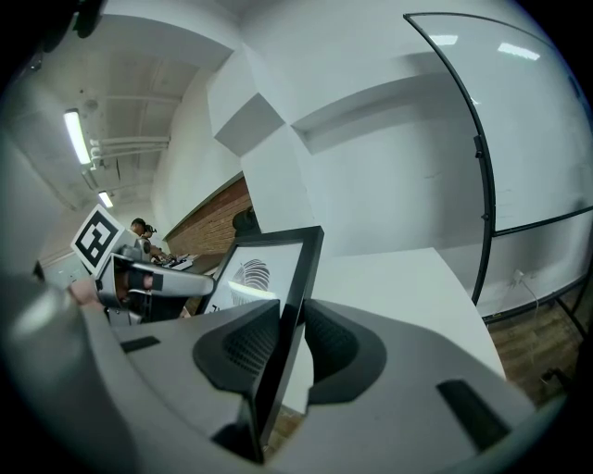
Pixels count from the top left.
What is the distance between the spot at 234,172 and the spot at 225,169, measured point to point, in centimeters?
It's about 13.7 centimeters.
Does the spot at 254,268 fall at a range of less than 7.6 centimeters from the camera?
No.
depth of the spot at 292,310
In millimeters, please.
113 millimeters from the camera.
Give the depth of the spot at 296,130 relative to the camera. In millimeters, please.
It's roughly 672 millimeters from the lens.
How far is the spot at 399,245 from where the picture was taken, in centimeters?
The spot at 399,245 sits about 66.6 centimeters away.
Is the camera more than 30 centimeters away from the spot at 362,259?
Yes.
